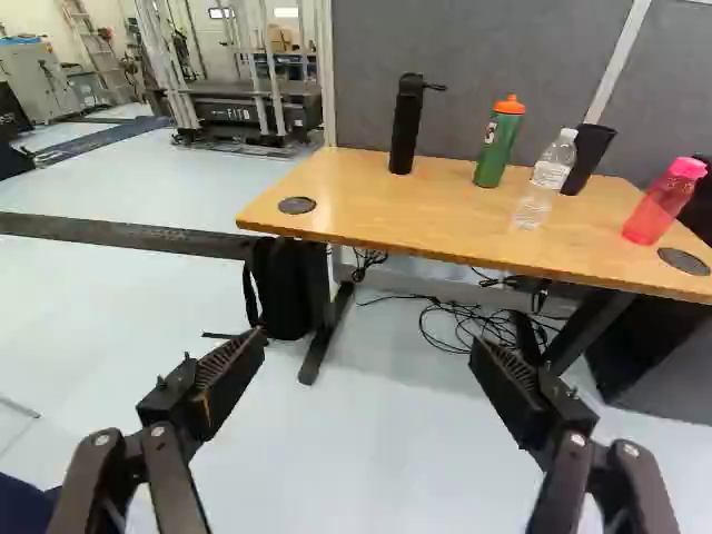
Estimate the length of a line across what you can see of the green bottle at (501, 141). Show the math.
Actual size: about 7.4 cm
Edge pixels: (485, 136), (512, 145)
Size in the image = sqrt((512 - 485)^2 + (145 - 136)^2) = 28 px
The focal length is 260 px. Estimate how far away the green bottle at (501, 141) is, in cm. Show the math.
Distance = focal length * actual size / size in the image = 260 * 7.4 / 28 = 68.7 cm
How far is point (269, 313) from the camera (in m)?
1.161
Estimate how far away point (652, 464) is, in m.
0.090
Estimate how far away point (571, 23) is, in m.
0.696
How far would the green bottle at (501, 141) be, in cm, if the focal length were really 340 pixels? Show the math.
Distance = focal length * actual size / size in the image = 340 * 7.4 / 28 = 89.9 cm
